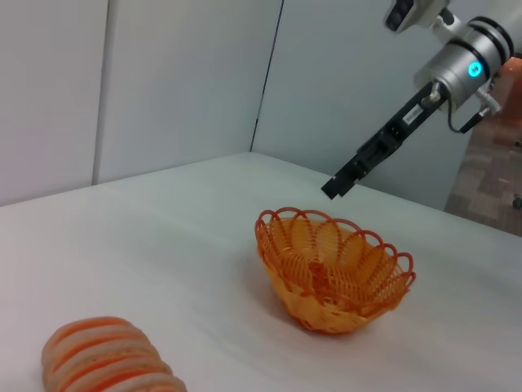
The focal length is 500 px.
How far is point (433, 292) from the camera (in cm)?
50.3
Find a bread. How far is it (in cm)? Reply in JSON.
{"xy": [107, 359], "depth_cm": 25.0}
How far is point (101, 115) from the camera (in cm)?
56.4
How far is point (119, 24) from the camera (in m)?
0.540
